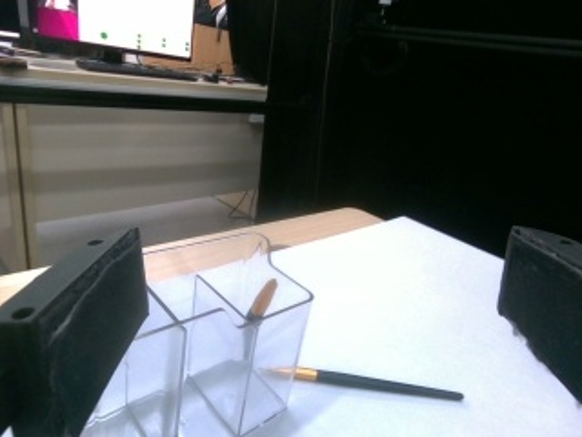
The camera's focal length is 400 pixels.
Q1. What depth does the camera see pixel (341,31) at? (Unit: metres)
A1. approximately 1.376 metres

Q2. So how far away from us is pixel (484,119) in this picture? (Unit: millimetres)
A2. approximately 1192 millimetres

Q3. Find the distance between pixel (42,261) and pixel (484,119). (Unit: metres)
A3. approximately 1.604 metres

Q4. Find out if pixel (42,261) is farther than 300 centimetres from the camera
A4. no

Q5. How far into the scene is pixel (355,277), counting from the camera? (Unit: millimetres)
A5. approximately 434 millimetres

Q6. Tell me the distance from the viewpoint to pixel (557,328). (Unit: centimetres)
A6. approximately 7.9 centimetres

